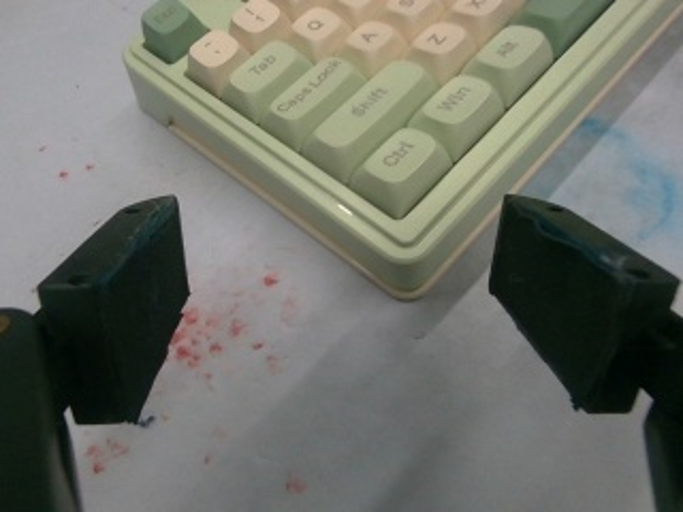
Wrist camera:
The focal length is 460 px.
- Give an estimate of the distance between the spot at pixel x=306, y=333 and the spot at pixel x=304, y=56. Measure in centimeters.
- The real-world distance between the spot at pixel x=306, y=333 and the spot at pixel x=304, y=56 is approximately 8.7 centimeters.
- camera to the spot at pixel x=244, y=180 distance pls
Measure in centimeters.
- Seen from the camera, the spot at pixel x=244, y=180 lies at a depth of 15.9 centimeters.
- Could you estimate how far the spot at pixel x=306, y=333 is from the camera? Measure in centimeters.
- From the lens, the spot at pixel x=306, y=333 is about 13.2 centimeters away.
